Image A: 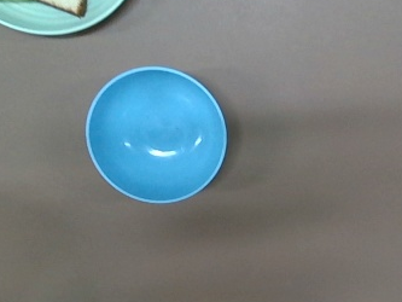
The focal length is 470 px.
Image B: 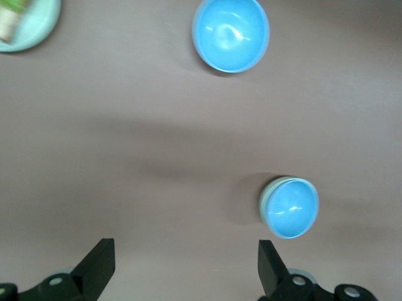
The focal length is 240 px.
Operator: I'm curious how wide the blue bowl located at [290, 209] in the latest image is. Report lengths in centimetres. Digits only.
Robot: 14.6
